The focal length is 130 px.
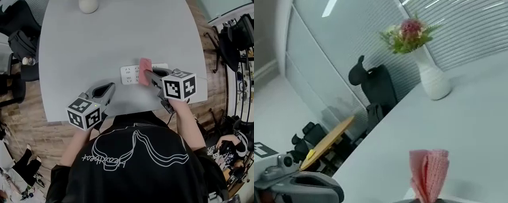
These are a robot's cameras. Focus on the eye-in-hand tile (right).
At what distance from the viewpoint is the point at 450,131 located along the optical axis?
10.89 inches

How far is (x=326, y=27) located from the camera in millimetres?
1437

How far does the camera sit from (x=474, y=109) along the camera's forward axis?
11.21 inches

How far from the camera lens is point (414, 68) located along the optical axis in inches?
40.69

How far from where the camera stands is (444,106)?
1.332ft

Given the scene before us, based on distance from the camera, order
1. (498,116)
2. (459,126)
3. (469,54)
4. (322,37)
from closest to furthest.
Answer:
(498,116) < (459,126) < (469,54) < (322,37)

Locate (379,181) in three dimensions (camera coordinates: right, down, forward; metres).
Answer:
(-0.015, 0.194, 0.303)

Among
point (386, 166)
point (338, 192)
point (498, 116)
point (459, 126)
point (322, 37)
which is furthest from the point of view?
point (322, 37)

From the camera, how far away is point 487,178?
123mm

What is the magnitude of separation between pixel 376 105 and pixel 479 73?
33.75 inches

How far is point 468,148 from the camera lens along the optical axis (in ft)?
0.641

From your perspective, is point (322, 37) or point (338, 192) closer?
point (338, 192)

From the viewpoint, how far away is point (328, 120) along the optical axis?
3047 mm

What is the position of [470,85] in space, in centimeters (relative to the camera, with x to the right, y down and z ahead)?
(31.3, -7.4, 41.6)

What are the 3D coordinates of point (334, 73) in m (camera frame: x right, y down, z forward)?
(-0.605, -0.356, 1.832)

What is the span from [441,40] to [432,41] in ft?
0.198

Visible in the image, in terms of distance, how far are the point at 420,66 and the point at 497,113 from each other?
323mm

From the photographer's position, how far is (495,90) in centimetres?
28.7

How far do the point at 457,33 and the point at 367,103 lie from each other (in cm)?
124.3

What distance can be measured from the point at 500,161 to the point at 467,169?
55 mm

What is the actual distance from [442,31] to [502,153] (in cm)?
81.8

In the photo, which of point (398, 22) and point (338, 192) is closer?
point (338, 192)

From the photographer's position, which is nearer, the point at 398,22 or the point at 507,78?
the point at 507,78
